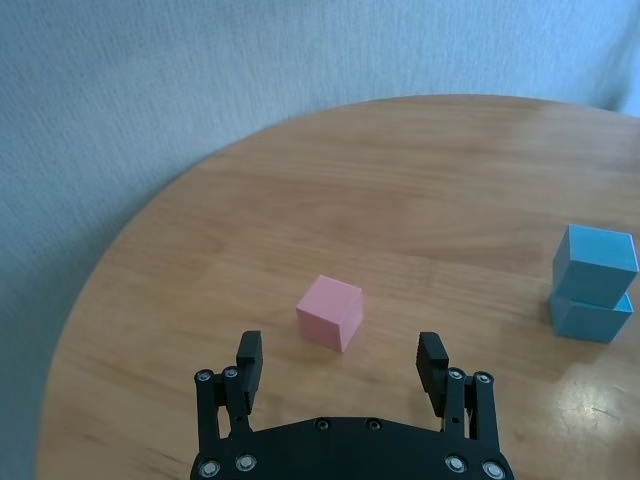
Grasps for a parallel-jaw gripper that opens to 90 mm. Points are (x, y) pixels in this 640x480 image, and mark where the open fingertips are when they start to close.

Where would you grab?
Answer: [[287, 303], [377, 349]]

